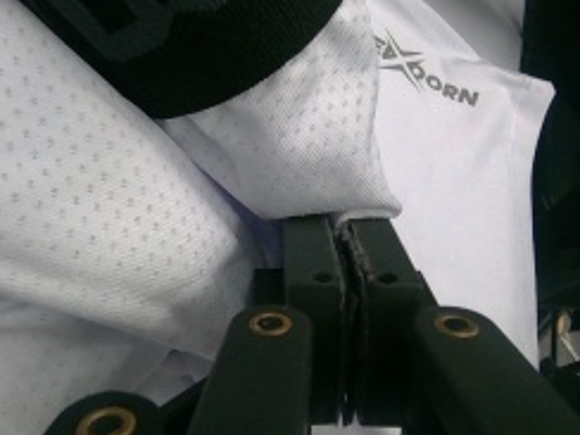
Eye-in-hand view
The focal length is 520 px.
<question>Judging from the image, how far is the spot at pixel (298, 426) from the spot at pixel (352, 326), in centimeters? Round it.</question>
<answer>3 centimetres.</answer>
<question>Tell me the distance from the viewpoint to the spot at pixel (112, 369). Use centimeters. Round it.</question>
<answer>9 centimetres.</answer>
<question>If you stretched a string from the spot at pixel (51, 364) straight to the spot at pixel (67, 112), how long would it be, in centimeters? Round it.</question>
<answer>4 centimetres.</answer>
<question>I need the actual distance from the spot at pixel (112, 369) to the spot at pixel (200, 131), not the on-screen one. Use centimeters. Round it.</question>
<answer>5 centimetres.</answer>
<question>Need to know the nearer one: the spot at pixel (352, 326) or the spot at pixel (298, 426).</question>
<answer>The spot at pixel (298, 426).</answer>
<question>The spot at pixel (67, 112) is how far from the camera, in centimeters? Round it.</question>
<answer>7 centimetres.</answer>
